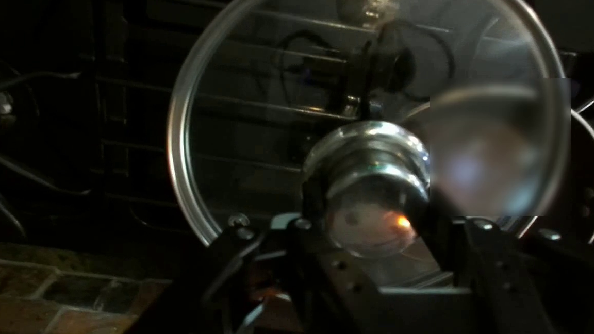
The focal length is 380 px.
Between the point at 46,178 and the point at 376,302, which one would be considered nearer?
the point at 376,302

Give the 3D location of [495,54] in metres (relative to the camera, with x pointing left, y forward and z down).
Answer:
(-0.088, 0.168, -0.050)

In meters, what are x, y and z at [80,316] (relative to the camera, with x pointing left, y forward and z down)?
(0.220, 0.385, 0.152)

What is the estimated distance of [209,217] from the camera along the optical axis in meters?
0.204

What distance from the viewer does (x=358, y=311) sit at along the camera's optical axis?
0.079 meters

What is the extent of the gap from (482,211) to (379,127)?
86 mm

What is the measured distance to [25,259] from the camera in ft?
1.406

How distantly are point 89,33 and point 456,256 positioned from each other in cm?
29.8

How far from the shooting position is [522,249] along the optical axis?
0.119m

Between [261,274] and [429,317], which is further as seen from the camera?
[261,274]

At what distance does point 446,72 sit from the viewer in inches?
7.03

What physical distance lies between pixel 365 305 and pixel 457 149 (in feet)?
0.449

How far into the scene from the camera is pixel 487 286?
0.089 meters

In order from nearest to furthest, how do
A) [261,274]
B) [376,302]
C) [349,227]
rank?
[376,302], [261,274], [349,227]

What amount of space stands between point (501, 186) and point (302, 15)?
0.131m

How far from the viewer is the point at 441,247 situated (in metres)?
0.139

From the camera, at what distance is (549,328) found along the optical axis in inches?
2.92
